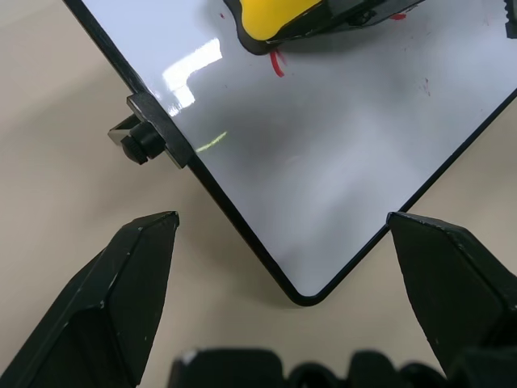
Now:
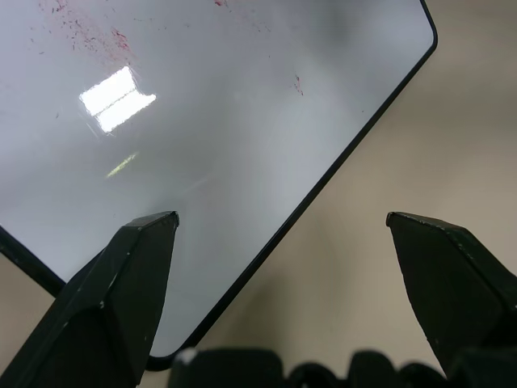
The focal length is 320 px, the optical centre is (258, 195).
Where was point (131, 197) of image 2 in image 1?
[296, 174]
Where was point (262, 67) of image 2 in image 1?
[397, 72]
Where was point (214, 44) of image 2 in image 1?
[362, 52]
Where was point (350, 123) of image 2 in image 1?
[465, 123]
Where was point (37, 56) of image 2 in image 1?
[245, 64]
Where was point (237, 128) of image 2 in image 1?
[373, 124]
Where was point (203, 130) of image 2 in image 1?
[348, 124]
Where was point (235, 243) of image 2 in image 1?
[363, 218]
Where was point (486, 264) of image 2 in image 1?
on the gripper
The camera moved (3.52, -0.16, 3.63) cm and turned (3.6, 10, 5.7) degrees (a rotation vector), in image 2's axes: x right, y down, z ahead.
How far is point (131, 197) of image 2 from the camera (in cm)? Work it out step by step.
Same point in image 1: (296, 174)
Lens distortion: small
With the camera's turn undone = (296, 174) rotated by (-3.6, -10, -5.7) degrees = (239, 193)
Parallax in x = 239 - 131 = 108 px
Pixels from centre = 239 - 258 = -19 px
Depth = (focal length * move right - pixels from centre * move ahead) / parallax = (320 * 3.52 - (-19) * 3.63) / 108 = (1126.4 - (-68.97)) / 108 = 1195.37 / 108 = 11.1 cm
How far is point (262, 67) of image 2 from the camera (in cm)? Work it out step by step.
Same point in image 1: (397, 72)
Lens distortion: small
With the camera's turn undone = (397, 72) rotated by (-3.6, -10, -5.7) degrees = (322, 91)
Parallax in x = 322 - 262 = 60 px
Pixels from centre = 322 - 258 = 64 px
Depth = (focal length * move right - pixels from centre * move ahead) / parallax = (320 * 3.52 - 64 * 3.63) / 60 = (1126.4 - 232.32) / 60 = 894.08 / 60 = 14.9 cm
